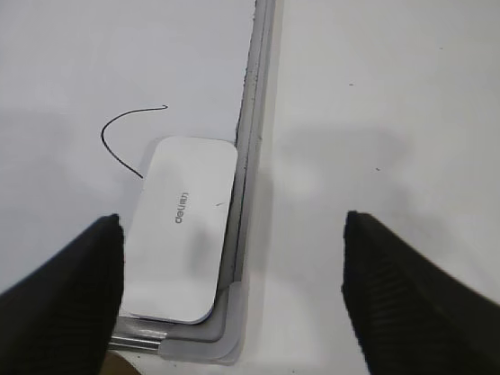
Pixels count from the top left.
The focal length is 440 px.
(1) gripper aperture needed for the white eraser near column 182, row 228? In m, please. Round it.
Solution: About 0.06 m
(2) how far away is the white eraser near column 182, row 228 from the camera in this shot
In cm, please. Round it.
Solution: About 29 cm
